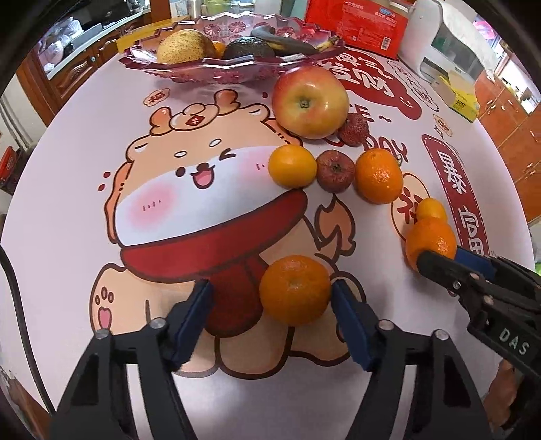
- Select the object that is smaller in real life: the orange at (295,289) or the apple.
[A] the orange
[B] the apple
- A
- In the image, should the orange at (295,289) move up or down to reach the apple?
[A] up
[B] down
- A
